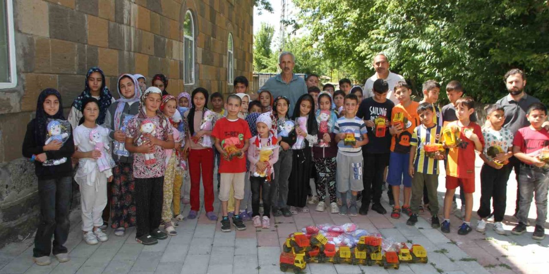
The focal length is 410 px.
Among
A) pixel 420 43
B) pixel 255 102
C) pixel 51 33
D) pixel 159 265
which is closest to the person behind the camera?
pixel 159 265

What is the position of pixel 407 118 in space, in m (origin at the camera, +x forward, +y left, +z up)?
(5.10, -1.64, 0.23)

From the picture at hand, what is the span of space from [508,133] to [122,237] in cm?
448

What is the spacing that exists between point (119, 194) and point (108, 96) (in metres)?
1.11

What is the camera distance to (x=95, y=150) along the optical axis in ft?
13.4

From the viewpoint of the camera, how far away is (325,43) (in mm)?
22797

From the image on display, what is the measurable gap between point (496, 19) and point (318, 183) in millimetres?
8126

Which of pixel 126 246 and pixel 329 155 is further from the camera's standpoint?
pixel 329 155

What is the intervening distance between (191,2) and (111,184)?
220 inches

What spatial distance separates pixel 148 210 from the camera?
433 cm

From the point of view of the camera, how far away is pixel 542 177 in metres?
4.62

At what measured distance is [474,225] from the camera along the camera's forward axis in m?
5.00

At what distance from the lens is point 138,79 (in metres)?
5.54

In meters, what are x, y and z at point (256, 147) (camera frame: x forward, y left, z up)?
(4.84, 0.21, -0.12)

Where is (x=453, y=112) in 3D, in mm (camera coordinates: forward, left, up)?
(5340, -2314, 319)

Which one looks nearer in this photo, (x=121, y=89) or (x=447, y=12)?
(x=121, y=89)

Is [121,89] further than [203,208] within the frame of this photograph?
No

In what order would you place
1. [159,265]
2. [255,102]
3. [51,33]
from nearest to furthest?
[159,265] < [51,33] < [255,102]

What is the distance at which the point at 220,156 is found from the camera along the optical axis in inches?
193

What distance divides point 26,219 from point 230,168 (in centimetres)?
220

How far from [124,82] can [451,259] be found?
386 cm

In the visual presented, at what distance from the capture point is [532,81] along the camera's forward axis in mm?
10055

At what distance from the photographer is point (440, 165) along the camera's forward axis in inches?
343
